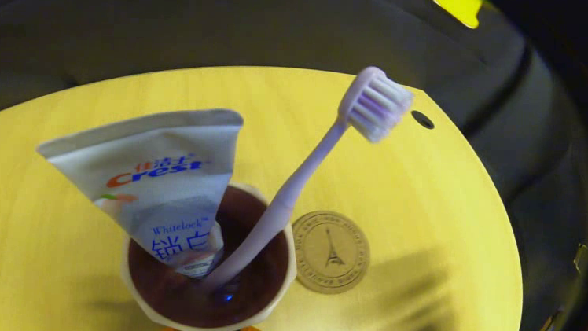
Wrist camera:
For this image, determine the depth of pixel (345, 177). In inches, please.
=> 10.7 inches
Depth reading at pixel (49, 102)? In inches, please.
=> 9.4 inches
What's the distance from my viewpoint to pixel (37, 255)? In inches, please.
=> 4.8 inches
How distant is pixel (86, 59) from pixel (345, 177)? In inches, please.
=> 15.5 inches
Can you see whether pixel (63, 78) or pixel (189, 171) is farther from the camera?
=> Pixel (63, 78)
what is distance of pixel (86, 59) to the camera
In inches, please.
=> 9.7 inches
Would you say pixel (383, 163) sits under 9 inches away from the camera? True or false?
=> False
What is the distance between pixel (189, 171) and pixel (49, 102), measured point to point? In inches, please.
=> 15.5 inches
